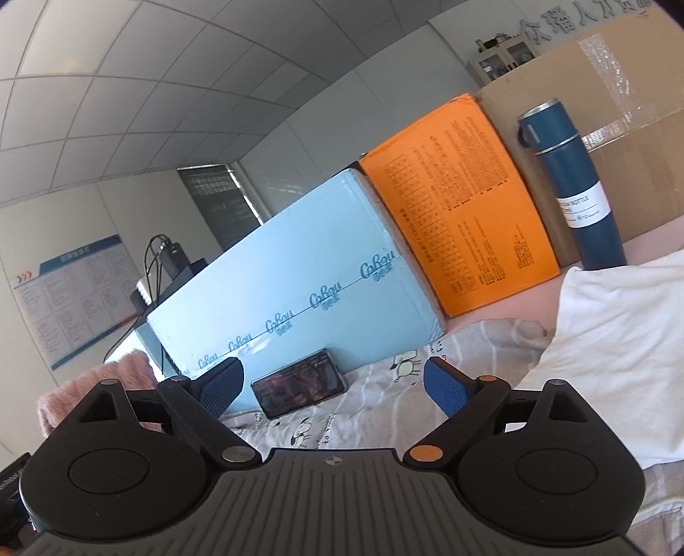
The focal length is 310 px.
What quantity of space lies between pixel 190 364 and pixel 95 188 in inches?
119.08

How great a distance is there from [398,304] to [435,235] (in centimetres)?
11.9

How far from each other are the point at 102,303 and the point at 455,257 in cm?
271.2

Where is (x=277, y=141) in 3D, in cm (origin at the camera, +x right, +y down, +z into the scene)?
(-77.9, -209.8, 429.0)

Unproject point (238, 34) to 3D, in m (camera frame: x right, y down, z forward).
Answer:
(-0.732, -1.991, 1.871)

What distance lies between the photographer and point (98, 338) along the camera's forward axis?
6.647ft

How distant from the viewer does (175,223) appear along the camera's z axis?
3.227 m

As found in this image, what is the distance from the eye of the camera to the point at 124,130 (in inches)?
83.12

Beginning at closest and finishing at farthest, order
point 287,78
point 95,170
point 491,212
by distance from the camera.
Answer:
point 491,212 < point 95,170 < point 287,78

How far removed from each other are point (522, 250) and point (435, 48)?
13.521 ft

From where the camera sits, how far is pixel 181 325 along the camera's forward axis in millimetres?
551

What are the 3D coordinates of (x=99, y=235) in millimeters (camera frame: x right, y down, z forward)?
(-2130, -459, 2362)

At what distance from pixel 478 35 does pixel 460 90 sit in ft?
2.805

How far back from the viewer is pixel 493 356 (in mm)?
332

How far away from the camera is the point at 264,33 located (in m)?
2.032

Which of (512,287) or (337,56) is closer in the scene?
(512,287)

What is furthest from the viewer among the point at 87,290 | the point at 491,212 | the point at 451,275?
the point at 87,290

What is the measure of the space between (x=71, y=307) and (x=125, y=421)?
2.722 m

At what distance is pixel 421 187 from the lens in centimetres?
44.0

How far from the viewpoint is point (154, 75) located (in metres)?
1.747

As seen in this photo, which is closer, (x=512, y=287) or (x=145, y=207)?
(x=512, y=287)

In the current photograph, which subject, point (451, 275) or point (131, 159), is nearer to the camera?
point (451, 275)

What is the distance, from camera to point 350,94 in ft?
12.152
